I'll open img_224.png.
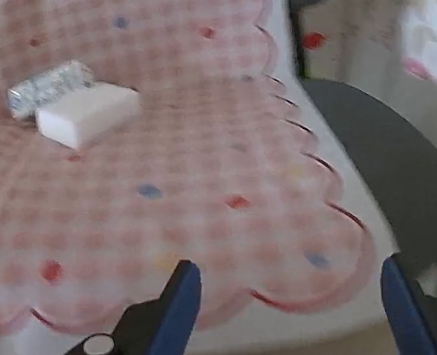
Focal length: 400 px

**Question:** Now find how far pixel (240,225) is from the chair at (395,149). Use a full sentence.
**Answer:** The chair at (395,149) and pixel (240,225) sit about 16.5 centimeters from each other.

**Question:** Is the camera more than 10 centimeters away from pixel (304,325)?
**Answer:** yes

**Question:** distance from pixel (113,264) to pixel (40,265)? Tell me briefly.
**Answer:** The straight-line distance between pixel (113,264) and pixel (40,265) is 5.7 centimeters.

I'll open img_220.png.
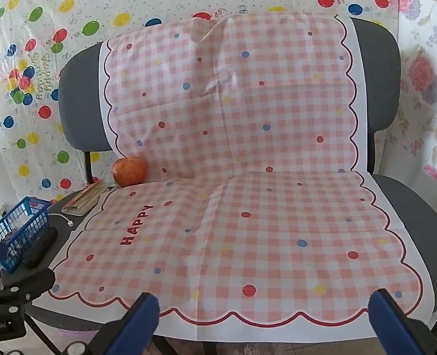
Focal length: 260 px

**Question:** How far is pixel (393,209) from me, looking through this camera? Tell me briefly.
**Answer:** The image puts pixel (393,209) at a depth of 36.6 centimeters.

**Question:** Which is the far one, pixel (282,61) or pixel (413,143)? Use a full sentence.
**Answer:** Depth comparison of pixel (282,61) and pixel (413,143): the farther is pixel (413,143).

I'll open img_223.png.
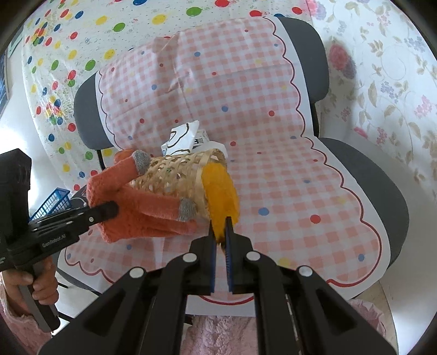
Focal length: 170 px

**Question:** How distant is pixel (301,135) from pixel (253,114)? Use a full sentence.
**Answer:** The real-world distance between pixel (253,114) and pixel (301,135) is approximately 13.6 centimeters.

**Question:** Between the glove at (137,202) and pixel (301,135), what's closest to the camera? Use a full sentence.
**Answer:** In the comparison between the glove at (137,202) and pixel (301,135), the closer to the camera is the glove at (137,202).

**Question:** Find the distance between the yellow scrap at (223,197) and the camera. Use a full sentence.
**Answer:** Looking through the camera, the yellow scrap at (223,197) is about 12.5 centimeters away.

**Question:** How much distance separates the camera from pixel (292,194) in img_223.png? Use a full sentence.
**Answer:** As far as I can tell, pixel (292,194) in img_223.png is 23.6 centimeters from the camera.

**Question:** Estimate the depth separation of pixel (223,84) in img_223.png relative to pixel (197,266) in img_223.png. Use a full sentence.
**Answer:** Along the optical axis, pixel (223,84) in img_223.png is offset behind pixel (197,266) in img_223.png by 27.2 centimeters.

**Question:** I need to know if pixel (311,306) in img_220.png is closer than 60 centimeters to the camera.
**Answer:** yes

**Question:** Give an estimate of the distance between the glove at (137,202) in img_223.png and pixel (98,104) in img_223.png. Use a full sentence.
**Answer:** The estimated distance from pixel (98,104) in img_223.png to the glove at (137,202) in img_223.png is 44.8 centimeters.

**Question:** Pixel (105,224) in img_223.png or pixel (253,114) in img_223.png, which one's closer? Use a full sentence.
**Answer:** Looking at pixel (253,114) in img_223.png and pixel (105,224) in img_223.png, what sits nearer the lens is pixel (105,224) in img_223.png.

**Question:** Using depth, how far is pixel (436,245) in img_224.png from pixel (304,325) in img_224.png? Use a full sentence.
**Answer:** Between pixel (436,245) in img_224.png and pixel (304,325) in img_224.png, the distance is 11.7 centimeters.

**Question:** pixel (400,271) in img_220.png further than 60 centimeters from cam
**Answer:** no

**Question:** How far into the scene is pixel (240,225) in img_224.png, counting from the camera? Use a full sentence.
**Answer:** The camera sees pixel (240,225) in img_224.png at a depth of 28.6 centimeters.

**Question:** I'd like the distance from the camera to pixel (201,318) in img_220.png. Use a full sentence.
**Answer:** Along the camera's viewing axis, pixel (201,318) in img_220.png is 26.8 centimeters out.

